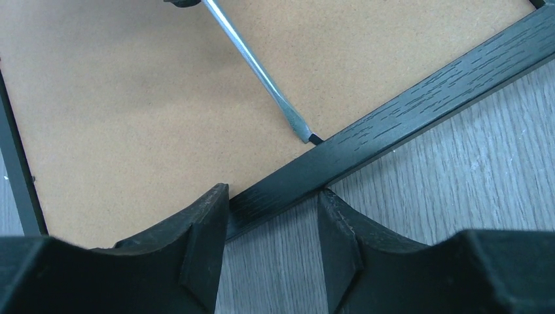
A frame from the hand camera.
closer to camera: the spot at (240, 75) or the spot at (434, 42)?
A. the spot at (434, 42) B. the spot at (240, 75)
A
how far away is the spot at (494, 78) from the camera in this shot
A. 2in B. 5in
B
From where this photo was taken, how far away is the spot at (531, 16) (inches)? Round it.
5in
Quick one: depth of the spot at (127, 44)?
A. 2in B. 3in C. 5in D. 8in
D
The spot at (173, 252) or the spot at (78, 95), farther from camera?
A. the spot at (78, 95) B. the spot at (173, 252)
A
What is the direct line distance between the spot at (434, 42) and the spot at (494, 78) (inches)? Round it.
1in
